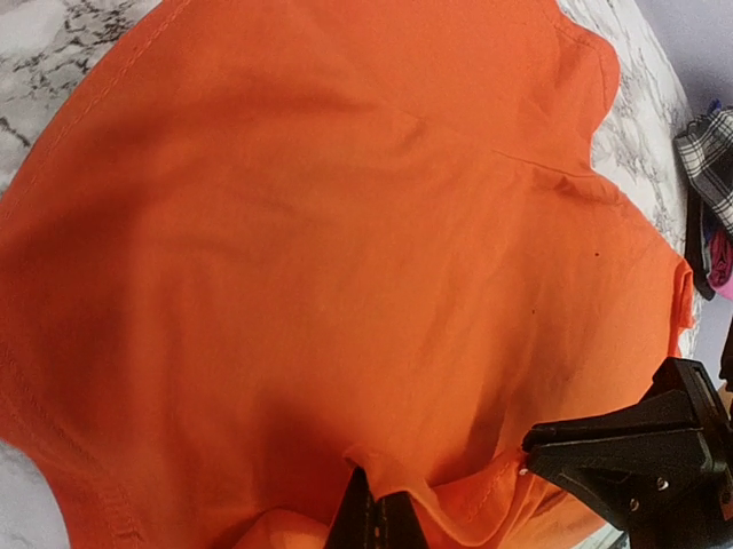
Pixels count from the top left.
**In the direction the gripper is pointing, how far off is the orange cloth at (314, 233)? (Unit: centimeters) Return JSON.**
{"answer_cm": 4.9}

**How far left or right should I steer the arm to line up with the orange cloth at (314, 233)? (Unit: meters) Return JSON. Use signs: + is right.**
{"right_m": -0.019}

